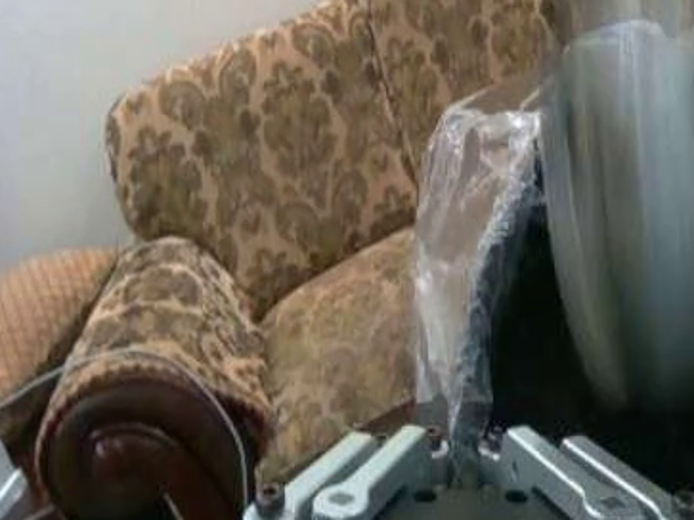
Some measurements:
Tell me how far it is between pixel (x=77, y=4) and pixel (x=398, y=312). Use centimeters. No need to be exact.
120 cm
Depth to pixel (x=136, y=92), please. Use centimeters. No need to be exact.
169 cm
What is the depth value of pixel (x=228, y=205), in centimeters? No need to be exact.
170 cm
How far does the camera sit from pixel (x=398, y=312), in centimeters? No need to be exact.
139 cm
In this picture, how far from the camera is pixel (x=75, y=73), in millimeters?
1907 mm
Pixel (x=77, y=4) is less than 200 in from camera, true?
yes
